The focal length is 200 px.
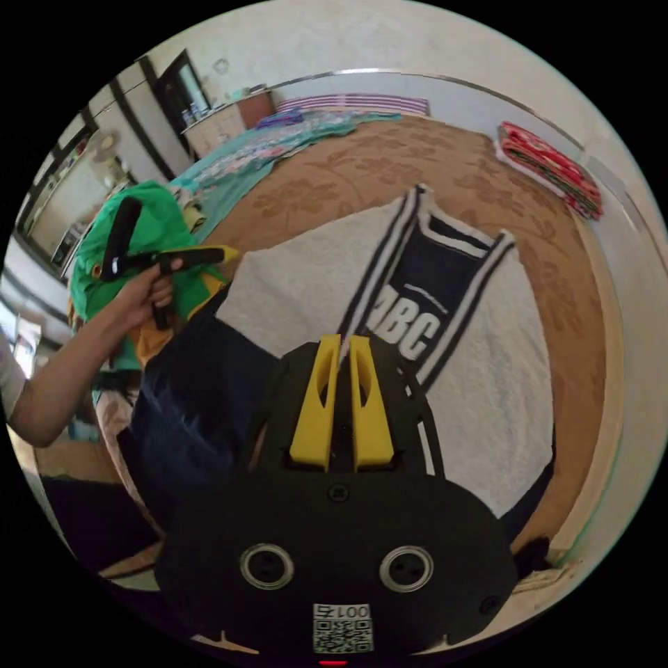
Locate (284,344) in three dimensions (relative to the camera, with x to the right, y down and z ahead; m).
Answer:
(-0.071, 0.006, 0.262)

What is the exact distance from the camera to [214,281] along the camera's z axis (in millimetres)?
322

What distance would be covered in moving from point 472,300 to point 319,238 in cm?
26.2

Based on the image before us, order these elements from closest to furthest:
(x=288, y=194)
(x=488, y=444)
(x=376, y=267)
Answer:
(x=488, y=444), (x=376, y=267), (x=288, y=194)

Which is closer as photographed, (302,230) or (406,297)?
(406,297)

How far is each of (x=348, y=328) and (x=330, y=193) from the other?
366mm

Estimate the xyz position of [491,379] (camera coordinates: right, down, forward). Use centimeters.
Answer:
(20.3, 5.1, 20.5)

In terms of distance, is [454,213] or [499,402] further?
[454,213]

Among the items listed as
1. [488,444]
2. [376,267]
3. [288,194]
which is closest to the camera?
[488,444]

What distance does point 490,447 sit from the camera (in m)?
0.177

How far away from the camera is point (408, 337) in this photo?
23.9 centimetres

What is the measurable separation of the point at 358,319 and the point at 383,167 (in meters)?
0.506

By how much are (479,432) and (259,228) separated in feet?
1.769

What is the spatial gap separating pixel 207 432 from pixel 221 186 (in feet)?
2.494

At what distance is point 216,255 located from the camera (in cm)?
28.8

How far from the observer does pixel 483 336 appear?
8.83 inches

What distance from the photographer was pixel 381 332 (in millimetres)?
245

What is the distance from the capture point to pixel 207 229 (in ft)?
1.353

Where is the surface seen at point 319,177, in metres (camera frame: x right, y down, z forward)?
(-0.046, -0.449, 0.429)

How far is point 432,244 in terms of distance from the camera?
0.271m

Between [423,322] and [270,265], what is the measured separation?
25.6cm

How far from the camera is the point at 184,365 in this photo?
0.783ft

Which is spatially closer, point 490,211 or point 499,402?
point 499,402
